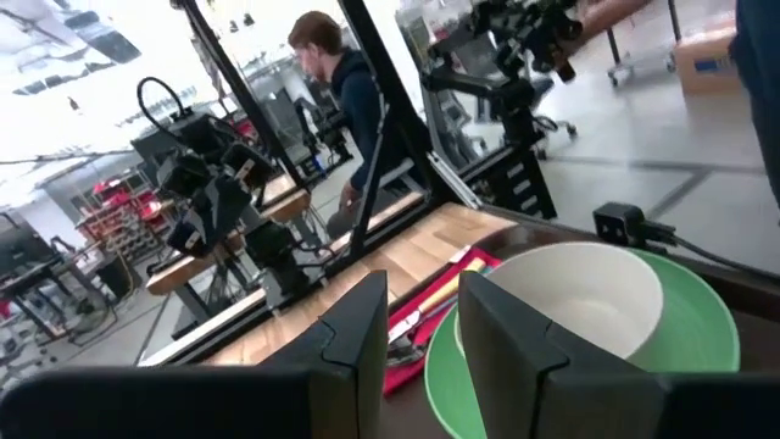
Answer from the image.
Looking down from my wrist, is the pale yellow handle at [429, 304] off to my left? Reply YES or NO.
NO.

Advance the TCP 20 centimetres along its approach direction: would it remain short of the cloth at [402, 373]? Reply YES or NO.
YES.

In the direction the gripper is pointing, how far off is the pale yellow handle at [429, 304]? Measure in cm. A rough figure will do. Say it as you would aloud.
Thirty-seven centimetres.

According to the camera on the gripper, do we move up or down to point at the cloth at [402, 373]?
Down.

